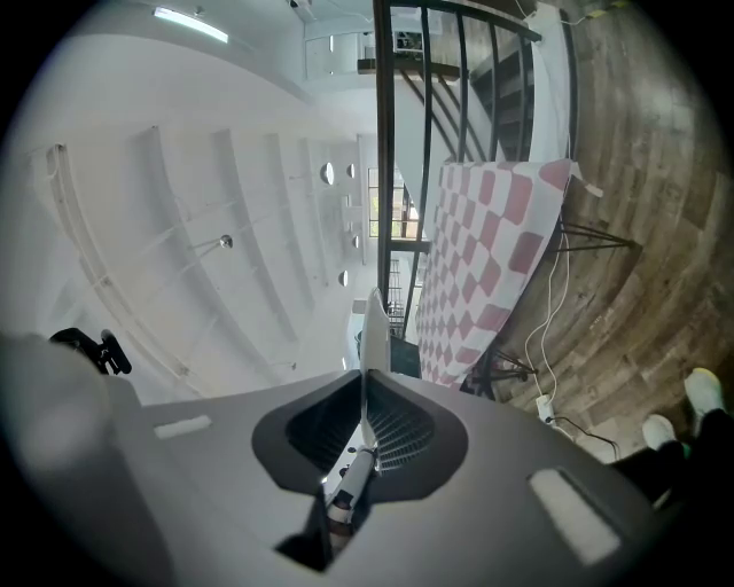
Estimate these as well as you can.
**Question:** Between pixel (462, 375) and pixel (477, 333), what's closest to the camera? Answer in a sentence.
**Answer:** Between pixel (462, 375) and pixel (477, 333), the one more in the foreground is pixel (477, 333).

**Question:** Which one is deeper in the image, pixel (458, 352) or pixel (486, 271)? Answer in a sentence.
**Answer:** Of pixel (486, 271) and pixel (458, 352), the more remote from the camera is pixel (458, 352).

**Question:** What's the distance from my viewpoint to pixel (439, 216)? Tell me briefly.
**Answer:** The scene depth at pixel (439, 216) is 755 mm.

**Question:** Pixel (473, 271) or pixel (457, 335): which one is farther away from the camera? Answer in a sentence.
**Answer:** Between pixel (473, 271) and pixel (457, 335), the greater distance from the camera belongs to pixel (457, 335).

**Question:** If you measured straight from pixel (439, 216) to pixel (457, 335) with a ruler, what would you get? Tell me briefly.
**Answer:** Going straight from pixel (439, 216) to pixel (457, 335) covers 547 mm.

